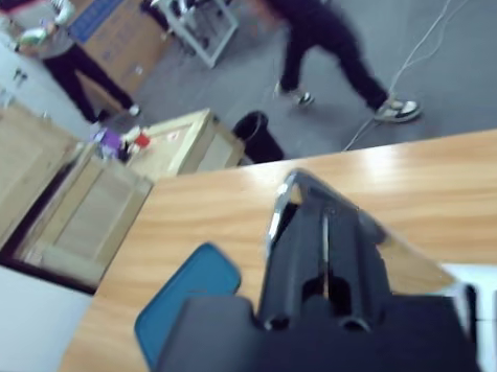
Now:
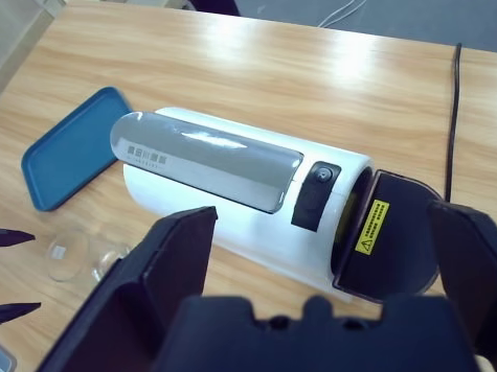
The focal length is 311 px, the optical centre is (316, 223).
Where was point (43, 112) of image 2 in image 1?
[149, 276]
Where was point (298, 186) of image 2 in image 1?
[493, 326]
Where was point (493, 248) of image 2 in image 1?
on the gripper
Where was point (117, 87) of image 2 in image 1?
[212, 241]
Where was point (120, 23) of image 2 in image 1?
[204, 187]
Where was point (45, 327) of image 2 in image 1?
out of view
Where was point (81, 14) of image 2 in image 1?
[169, 187]
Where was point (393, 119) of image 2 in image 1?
[490, 207]
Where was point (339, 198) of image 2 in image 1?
out of view
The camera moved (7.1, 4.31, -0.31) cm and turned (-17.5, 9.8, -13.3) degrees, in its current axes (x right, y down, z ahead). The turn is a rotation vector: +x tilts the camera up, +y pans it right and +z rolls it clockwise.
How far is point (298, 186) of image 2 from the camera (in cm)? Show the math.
Match in image 1: (493, 326)
Lens distortion: small
With the camera's turn undone = (493, 326) rotated by (17.5, -9.8, 13.3) degrees = (406, 251)
Parallax in x = 406 - 298 = 108 px
Pixels from centre = 406 - 316 = 90 px
Depth = (focal length * move right - pixels from centre * move ahead) / parallax = (311 * 7.1 - 90 * (-0.31)) / 108 = (2208.1 - (-27.9)) / 108 = 2236 / 108 = 20.7 cm
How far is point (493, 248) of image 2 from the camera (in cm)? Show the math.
Match in image 1: it moves with the camera, so can't triangulate
Estimated depth ≈ 8.2 cm
